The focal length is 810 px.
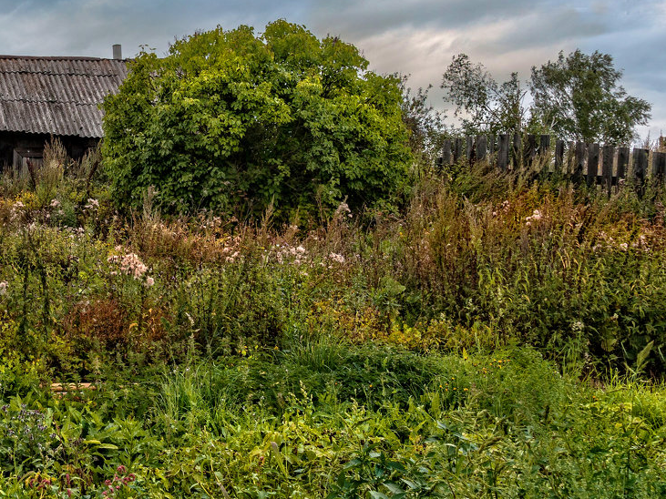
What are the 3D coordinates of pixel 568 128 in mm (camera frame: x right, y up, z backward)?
(7071, 3617, -24072)

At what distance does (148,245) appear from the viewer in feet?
28.3

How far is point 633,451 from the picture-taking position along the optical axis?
3341 mm

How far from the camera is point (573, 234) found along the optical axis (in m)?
7.10

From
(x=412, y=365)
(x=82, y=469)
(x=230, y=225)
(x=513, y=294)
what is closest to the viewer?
(x=82, y=469)

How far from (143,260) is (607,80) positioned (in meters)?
20.9

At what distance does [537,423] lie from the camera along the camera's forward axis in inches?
119

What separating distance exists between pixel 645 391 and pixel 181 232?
543cm

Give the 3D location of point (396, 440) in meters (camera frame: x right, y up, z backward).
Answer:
(0.27, -0.80, -3.37)

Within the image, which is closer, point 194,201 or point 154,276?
point 154,276

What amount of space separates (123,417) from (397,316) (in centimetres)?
286

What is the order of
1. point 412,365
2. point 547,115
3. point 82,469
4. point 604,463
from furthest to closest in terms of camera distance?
point 547,115
point 412,365
point 82,469
point 604,463

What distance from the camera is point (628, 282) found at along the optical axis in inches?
247

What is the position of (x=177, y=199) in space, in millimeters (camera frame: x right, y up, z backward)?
(-2099, 665, -11174)

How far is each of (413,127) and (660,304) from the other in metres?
13.6

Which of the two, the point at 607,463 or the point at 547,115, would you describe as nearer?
the point at 607,463

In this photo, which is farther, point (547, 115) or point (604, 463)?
point (547, 115)

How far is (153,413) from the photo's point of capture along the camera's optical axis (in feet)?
14.9

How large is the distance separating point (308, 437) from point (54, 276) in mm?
4414

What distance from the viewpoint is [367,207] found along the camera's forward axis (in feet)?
38.3

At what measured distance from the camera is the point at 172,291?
643 cm

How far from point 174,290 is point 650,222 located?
5.83 m

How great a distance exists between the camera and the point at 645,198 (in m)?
10.4
